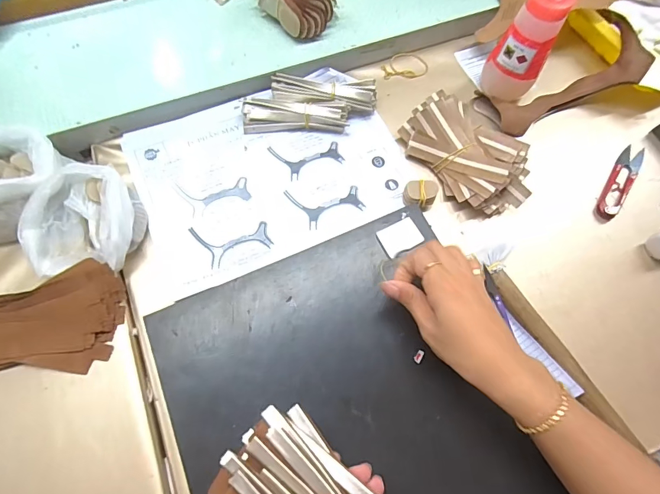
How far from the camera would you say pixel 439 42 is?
533 millimetres

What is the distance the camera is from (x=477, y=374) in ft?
0.959

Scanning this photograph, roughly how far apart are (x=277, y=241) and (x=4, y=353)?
0.272 meters

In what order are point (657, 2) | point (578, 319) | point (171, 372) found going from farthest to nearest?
point (657, 2)
point (578, 319)
point (171, 372)

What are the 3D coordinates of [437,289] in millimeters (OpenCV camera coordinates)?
(85, 33, 308)

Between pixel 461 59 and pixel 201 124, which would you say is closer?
pixel 201 124

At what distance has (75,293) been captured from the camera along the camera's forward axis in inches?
14.38

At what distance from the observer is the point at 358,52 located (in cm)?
50.6

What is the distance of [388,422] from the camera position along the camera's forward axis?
0.344 m

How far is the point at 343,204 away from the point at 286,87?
0.526 ft

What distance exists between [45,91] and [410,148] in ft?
1.428

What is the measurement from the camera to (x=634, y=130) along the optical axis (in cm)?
51.0

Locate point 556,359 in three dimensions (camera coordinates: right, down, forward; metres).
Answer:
(0.215, 0.107, 0.370)

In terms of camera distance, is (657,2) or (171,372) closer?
(171,372)

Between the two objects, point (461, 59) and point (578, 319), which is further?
point (461, 59)

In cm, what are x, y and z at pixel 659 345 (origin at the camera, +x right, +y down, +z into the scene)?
(33.9, 10.2, 40.2)

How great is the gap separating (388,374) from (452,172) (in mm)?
236

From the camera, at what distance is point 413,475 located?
0.329m

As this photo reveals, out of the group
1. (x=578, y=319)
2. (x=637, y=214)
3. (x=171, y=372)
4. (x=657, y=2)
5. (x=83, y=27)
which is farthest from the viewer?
(x=657, y=2)

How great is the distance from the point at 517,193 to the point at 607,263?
12.6 centimetres

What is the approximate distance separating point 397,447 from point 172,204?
0.338 m

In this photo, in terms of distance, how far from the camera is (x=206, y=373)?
0.353 m

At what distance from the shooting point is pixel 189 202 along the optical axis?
17.27 inches
